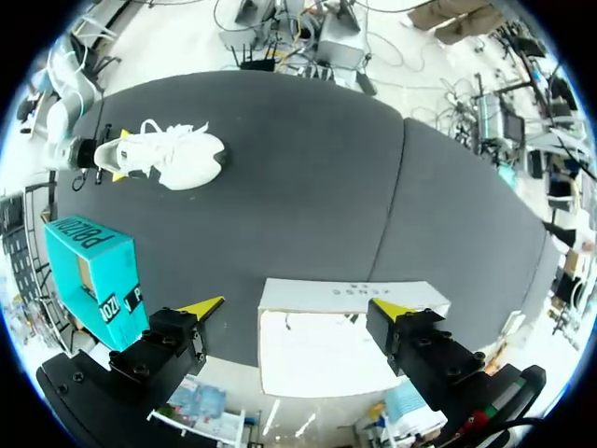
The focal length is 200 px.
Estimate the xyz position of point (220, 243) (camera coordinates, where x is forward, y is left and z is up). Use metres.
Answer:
(0.362, 0.153, -0.027)

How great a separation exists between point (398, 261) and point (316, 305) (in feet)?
0.679

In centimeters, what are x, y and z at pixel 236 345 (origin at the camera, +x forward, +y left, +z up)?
(42.3, 16.0, -29.8)

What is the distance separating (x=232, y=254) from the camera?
0.368 metres

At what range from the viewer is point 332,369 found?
0.323 m

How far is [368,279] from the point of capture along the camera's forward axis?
387 mm

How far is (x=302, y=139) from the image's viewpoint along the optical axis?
324mm

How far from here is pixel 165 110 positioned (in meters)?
0.295

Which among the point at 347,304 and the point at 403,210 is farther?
the point at 403,210

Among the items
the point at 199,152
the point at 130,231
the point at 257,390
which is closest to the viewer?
the point at 199,152

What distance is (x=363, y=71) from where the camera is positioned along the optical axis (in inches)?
33.99

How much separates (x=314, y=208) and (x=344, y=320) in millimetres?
201

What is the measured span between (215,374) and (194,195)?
201.2cm

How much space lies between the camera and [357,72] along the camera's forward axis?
2.797 feet

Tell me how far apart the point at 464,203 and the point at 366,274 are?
0.311m

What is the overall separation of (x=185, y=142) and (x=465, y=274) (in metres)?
0.715

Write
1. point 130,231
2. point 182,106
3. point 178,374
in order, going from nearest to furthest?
point 178,374 < point 182,106 < point 130,231

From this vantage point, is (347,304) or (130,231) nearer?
(347,304)

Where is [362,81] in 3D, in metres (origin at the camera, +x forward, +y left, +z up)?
(0.896, -0.381, 0.888)

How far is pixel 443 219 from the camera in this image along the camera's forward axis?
14.26 inches

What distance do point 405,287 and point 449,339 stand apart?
1.210ft

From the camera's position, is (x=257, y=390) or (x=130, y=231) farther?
(x=257, y=390)

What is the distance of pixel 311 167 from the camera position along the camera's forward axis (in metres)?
0.335
